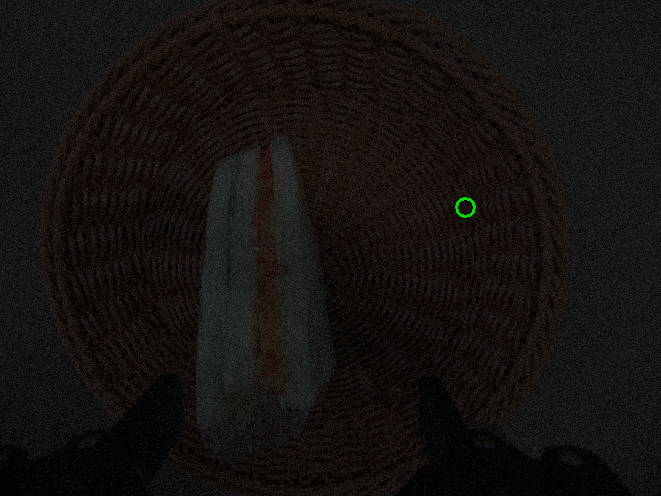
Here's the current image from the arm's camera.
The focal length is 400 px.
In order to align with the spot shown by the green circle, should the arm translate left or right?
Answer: right
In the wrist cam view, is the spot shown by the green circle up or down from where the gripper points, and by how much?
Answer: up by 6.6 centimeters
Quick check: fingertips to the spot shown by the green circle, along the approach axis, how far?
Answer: 10.0 centimeters
